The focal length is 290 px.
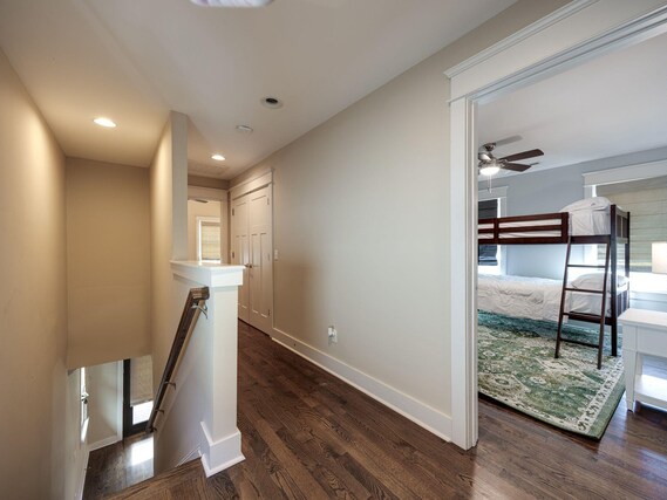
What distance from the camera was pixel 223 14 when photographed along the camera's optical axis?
4.84 feet

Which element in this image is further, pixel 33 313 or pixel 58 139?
pixel 58 139

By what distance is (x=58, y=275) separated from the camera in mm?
3294

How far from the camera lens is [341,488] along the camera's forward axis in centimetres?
138

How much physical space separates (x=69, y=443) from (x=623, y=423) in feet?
17.4

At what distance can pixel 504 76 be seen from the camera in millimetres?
1399

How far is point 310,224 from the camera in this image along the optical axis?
2.98 metres

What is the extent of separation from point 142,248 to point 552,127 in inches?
220

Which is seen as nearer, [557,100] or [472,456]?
[472,456]

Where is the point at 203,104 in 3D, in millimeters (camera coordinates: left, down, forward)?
(1063, -1200, 2411)

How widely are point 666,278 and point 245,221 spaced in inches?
241

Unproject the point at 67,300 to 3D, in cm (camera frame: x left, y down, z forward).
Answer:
(343, 65, 387)

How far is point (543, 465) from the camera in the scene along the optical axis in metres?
1.46

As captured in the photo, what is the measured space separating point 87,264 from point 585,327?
7.00m

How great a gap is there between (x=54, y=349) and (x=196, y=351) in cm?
223

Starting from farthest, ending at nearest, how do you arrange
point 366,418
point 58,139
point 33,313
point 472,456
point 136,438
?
point 136,438 → point 58,139 → point 33,313 → point 366,418 → point 472,456

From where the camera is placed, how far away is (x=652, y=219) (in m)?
3.78

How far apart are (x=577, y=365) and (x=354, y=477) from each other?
8.46 ft

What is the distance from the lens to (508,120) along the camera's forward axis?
2864 millimetres

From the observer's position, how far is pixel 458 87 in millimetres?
1587

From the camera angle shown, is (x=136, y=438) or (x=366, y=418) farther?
(x=136, y=438)

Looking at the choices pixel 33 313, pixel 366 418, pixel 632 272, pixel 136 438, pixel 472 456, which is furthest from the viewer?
pixel 136 438

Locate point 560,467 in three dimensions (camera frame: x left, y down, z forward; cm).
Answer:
(-120, 115, 144)
